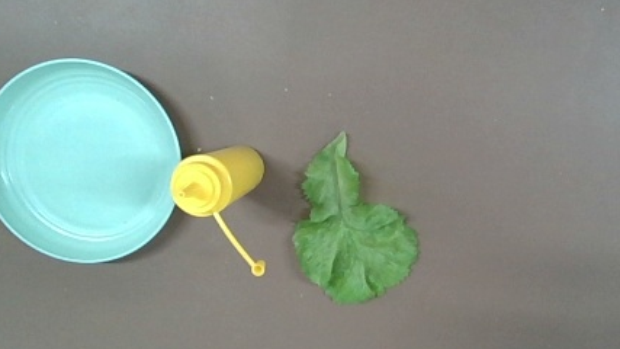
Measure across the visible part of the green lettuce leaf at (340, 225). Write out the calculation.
Real span ≈ 14.0 cm
Opposite edges: (305, 176), (386, 289)
Apparent span = sqrt((386 - 305)^2 + (289 - 176)^2) = 139 px
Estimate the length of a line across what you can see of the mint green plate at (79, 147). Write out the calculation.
Real span ≈ 19.6 cm
Opposite edges: (64, 259), (90, 61)
Apparent span = sqrt((90 - 64)^2 + (259 - 61)^2) = 200 px
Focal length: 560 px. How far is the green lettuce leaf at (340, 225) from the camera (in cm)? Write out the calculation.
Distance = focal length * real span / apparent span = 560 * 14.0 / 139 = 56.4 cm
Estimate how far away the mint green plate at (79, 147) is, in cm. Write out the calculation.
Distance = focal length * real span / apparent span = 560 * 19.6 / 200 = 54.9 cm
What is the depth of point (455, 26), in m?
0.54
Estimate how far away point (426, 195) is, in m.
0.57
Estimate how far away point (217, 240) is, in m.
0.58
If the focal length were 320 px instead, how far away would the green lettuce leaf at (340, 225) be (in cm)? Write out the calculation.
Distance = focal length * real span / apparent span = 320 * 14.0 / 139 = 32.2 cm
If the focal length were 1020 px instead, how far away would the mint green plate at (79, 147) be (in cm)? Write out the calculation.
Distance = focal length * real span / apparent span = 1020 * 19.6 / 200 = 100.0 cm
